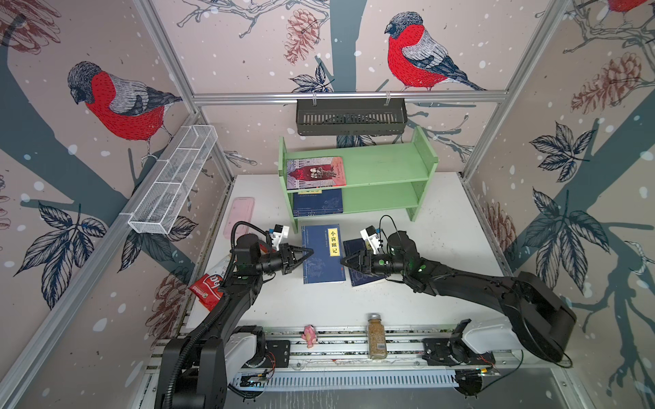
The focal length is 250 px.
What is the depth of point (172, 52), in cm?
81.2
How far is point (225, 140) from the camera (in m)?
1.111
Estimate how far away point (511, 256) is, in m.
0.959
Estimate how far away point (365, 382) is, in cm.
70.3
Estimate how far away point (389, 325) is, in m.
0.806
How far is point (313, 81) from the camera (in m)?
0.929
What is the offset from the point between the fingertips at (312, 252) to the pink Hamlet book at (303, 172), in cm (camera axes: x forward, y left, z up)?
7.0, 3.7, 25.6
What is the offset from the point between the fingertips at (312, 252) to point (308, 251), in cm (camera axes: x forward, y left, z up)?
-1.0, 1.2, 0.5
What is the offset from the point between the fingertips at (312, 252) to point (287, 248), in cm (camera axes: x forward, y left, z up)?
-5.2, 6.7, 2.3
